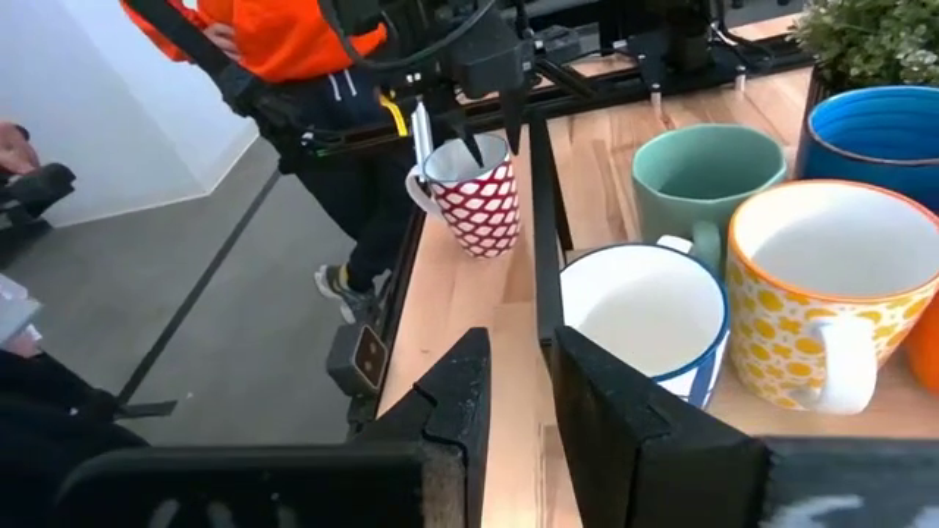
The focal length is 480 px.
Q: Answer right or left: where is the blue mug at 872,126 relative to the teal green mug at 706,166 in the photo?
A: right
Q: left or right: which way should the handle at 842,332 move to be centred horizontally in the shot?
A: left
Q: Can you tell whether the teal green mug at 706,166 is farther from the camera or closer to it than the handle?
A: farther
Q: Against the handle, is the blue mug at 872,126 nearer to or farther from the camera? Reply closer or farther.
A: farther
